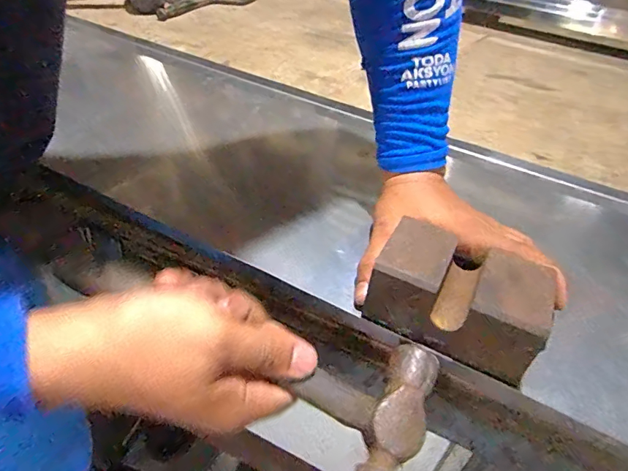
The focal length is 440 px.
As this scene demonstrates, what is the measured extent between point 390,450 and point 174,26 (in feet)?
2.597

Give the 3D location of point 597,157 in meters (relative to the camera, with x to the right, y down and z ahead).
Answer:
(0.363, -0.100, 0.552)

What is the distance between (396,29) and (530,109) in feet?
1.394

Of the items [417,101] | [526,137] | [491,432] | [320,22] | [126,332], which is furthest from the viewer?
[320,22]

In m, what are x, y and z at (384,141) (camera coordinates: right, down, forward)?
(0.061, -0.081, 0.374)

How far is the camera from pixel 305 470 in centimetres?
53.3

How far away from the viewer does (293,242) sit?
24.93 inches

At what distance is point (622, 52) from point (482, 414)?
0.959m

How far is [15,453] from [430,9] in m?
0.647

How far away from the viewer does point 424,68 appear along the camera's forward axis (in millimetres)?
343

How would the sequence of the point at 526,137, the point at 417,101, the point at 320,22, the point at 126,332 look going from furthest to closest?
the point at 320,22 → the point at 526,137 → the point at 417,101 → the point at 126,332

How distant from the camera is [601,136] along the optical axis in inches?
23.72

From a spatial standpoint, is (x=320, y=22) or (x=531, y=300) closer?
(x=531, y=300)

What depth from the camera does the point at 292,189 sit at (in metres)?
0.628

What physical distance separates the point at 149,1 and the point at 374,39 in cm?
62.6

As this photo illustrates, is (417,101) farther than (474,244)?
Yes

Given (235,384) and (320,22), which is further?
(320,22)

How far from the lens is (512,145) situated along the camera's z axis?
22.07 inches

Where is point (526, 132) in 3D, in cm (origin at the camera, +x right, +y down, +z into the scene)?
(29.5, -14.3, 60.3)

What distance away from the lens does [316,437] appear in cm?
49.6

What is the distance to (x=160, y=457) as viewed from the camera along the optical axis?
90.8 centimetres

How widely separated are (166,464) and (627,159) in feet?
3.191

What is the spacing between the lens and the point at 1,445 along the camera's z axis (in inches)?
20.28
